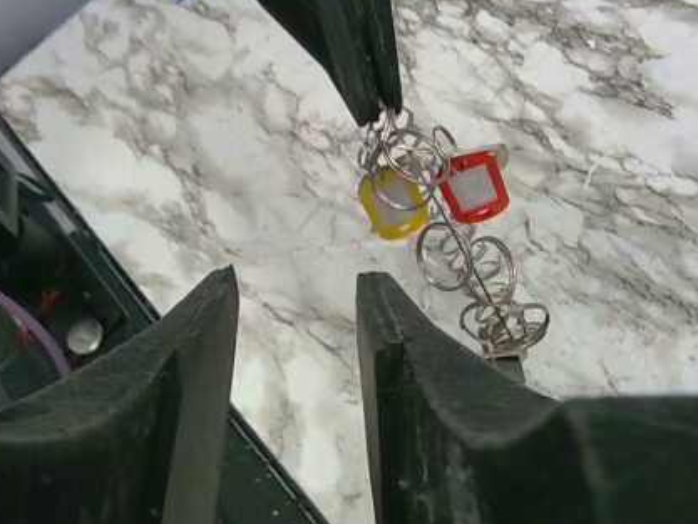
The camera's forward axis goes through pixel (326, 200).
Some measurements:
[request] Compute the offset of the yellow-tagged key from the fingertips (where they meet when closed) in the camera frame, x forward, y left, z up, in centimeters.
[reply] (8.2, -3.0, 1.1)
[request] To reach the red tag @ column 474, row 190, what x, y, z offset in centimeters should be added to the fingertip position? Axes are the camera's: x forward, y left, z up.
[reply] (7.7, -5.8, 2.2)
